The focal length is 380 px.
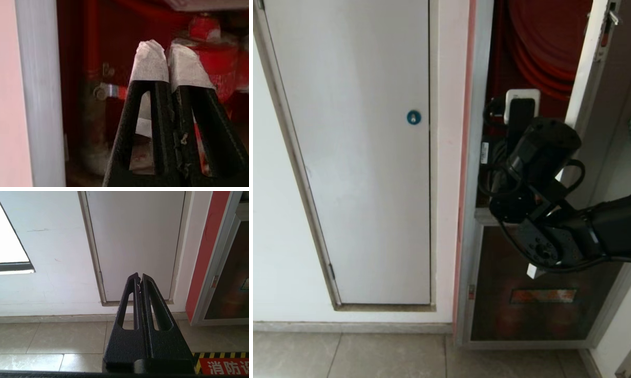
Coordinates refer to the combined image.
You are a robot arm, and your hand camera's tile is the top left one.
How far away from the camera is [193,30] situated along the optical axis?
0.505m

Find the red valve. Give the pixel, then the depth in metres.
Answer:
[225, 61], 0.492 metres

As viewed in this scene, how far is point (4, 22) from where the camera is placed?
1.789 ft

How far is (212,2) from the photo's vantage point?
1.393 ft

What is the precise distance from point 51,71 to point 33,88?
1.06 inches

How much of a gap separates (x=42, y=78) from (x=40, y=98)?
0.077ft

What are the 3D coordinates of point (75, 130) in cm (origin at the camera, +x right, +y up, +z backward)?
(-7.2, -5.4, -57.8)

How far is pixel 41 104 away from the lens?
16.02 inches

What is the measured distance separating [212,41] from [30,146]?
0.262 m

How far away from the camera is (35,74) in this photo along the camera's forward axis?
390 millimetres

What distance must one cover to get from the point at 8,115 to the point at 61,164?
0.672ft

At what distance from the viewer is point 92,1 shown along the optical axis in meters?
0.465

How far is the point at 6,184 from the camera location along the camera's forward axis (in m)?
0.667

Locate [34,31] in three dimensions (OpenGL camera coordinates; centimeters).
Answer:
(-8.6, 6.0, -37.0)

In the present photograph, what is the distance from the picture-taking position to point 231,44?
503 millimetres
